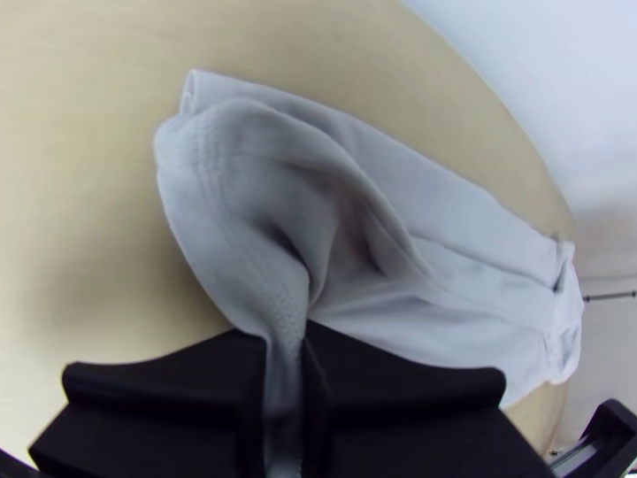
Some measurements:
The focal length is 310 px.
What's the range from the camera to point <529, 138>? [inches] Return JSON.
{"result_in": 16.1}
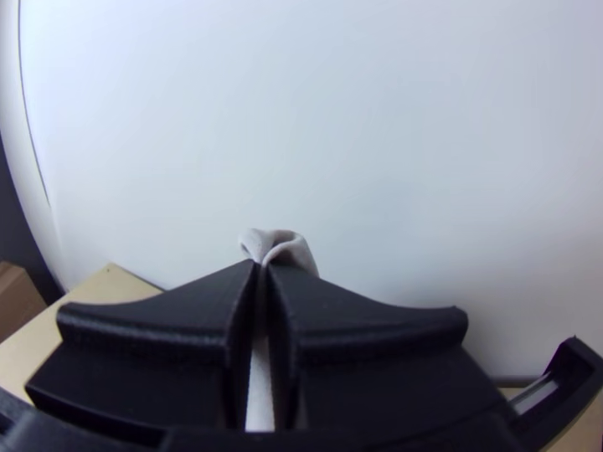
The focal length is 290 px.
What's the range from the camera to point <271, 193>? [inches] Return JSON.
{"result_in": 14.5}
